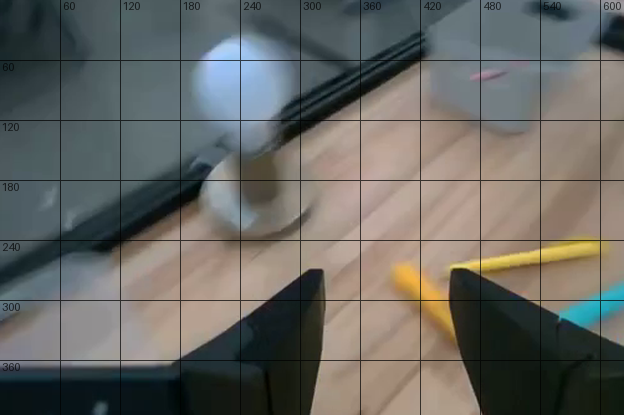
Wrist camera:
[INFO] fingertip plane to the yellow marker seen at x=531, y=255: 20.1cm
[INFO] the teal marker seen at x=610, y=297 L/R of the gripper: Right
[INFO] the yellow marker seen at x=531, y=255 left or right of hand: Right
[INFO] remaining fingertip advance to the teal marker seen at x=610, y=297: 16.1cm
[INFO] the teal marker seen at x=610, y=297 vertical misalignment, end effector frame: 9.9cm down
